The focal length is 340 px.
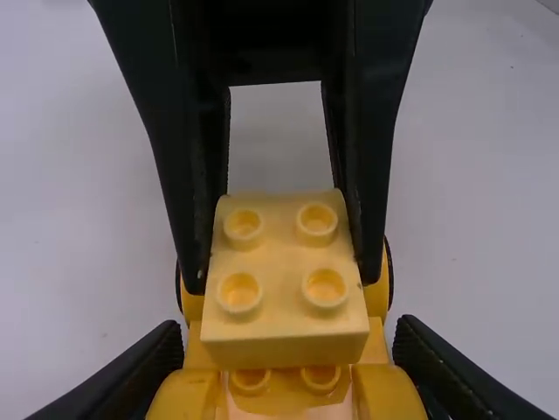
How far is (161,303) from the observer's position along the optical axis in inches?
4.58

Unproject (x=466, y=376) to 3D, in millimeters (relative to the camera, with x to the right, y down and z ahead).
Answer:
(33, 30, 61)

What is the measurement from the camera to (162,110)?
67 millimetres

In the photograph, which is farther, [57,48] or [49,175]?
[57,48]

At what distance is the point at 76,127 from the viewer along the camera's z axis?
18.5 centimetres

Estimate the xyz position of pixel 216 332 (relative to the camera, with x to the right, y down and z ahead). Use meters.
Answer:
(-0.014, 0.023, 0.066)

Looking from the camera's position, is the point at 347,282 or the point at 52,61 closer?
the point at 347,282

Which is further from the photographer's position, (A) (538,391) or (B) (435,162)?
(B) (435,162)

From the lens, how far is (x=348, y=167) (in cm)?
7.5

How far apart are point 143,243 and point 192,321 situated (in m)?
0.055

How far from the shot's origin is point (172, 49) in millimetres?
65

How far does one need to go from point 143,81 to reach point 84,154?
0.418 feet

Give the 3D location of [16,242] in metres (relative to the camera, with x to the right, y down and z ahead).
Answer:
(-0.108, 0.012, 0.134)

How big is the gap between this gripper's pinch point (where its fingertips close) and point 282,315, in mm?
30

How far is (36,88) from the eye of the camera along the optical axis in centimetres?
21.4

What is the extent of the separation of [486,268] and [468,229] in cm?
1.8

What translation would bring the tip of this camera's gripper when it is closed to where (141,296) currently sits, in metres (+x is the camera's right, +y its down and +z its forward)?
(-0.051, -0.006, 0.023)

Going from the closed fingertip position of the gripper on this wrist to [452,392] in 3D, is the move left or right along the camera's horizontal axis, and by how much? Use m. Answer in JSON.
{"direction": "right", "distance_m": 0.030}

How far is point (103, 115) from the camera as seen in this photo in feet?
0.632

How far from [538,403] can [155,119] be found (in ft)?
0.405

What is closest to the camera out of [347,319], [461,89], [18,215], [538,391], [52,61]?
[347,319]

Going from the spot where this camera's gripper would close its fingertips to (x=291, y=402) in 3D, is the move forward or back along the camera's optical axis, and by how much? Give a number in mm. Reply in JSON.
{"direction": "back", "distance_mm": 19}

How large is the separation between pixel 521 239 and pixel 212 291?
12.3 centimetres

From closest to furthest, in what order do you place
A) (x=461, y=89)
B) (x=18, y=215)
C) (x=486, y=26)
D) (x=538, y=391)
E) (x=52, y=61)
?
(x=538, y=391), (x=18, y=215), (x=461, y=89), (x=52, y=61), (x=486, y=26)

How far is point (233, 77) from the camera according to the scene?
11.8 cm

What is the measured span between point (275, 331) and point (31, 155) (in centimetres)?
17.2

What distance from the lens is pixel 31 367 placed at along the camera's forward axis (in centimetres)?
10.3
